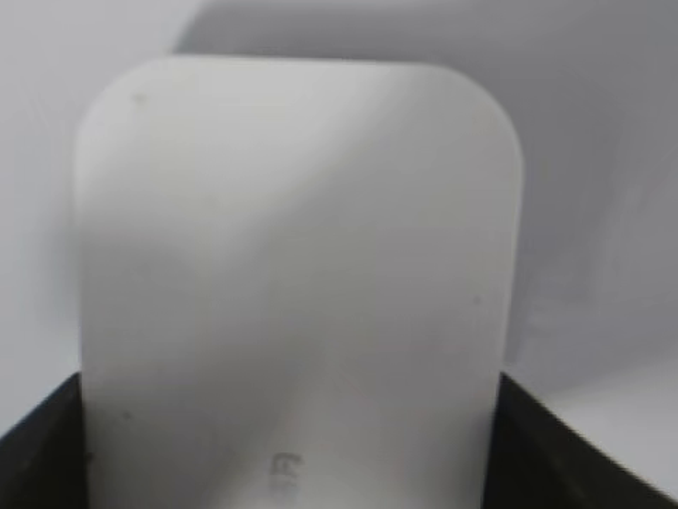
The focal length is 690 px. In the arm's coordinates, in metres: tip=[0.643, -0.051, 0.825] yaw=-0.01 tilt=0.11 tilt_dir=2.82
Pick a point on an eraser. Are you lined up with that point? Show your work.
Eraser: pixel (294, 308)
Spot straight below the gripper: (281, 414)
Gap right in the picture ≈ 0.003 m
Gap up in the picture ≈ 0.027 m
Picture right, in the arm's axes = (cos(yaw), sin(yaw)) = (cos(-0.01), sin(-0.01)) = (1.000, -0.010)
Picture up, in the arm's axes = (-sin(yaw), cos(yaw)) = (0.010, 1.000)
Move = gap right × picture right + gap up × picture up = 0.003 × (1.000, -0.010) + 0.027 × (0.010, 1.000) = (0.003, 0.027) m
New position = tip + move = (0.643, -0.051) + (0.003, 0.027) = (0.646, -0.024) m
Distance to move = √(0.003² + 0.027²) = 0.027 m
Lined up (within 0.02 m)? 0.027 ≥ 0.02, so no
